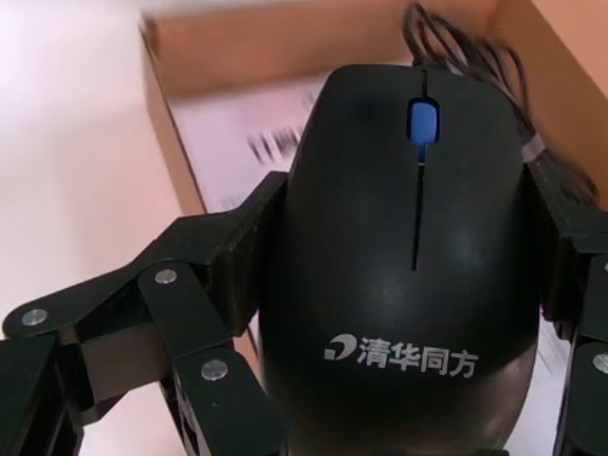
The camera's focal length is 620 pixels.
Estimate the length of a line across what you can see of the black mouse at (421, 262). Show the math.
Real size ≈ 5.7 cm
Endpoints: (271, 262), (534, 262)
Size in pixels = 534 - 271 = 263 px
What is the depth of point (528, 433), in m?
0.24
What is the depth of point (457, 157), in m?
0.14
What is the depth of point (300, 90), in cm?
30.5
